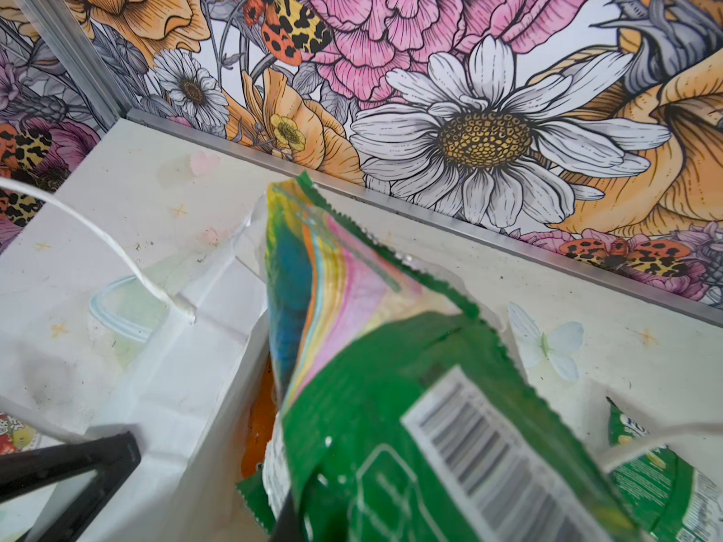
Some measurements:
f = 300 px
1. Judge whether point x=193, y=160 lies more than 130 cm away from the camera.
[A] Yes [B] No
[B] No
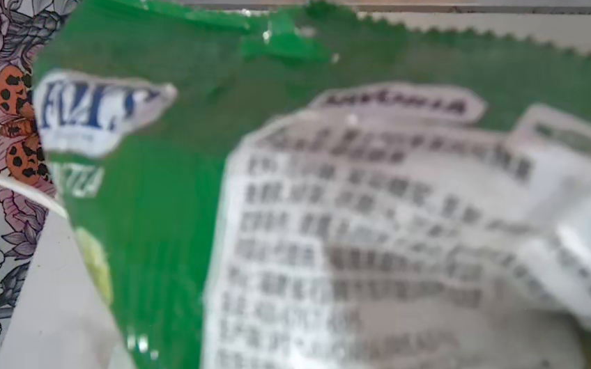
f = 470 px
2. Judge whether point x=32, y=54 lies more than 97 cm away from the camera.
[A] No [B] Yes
[A] No
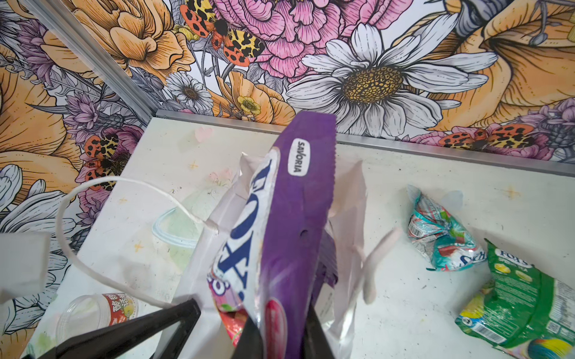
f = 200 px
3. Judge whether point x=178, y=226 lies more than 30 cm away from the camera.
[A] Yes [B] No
[A] Yes
